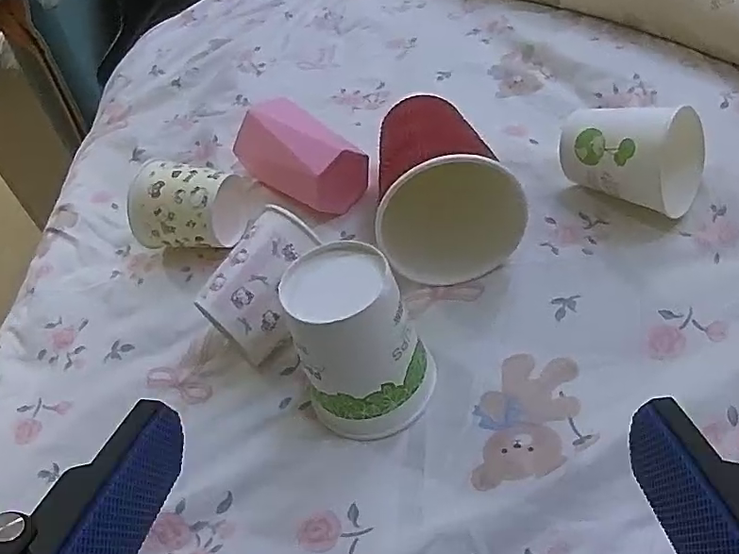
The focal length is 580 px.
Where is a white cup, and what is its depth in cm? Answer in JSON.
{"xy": [368, 363], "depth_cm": 25.9}
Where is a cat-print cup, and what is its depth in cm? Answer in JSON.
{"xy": [242, 303], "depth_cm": 30.1}
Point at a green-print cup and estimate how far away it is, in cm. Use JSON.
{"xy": [641, 155], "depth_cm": 32.0}
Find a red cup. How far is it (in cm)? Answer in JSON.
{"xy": [452, 214], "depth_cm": 32.5}
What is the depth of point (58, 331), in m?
0.37
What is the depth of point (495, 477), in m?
0.25
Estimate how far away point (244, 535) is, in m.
0.25
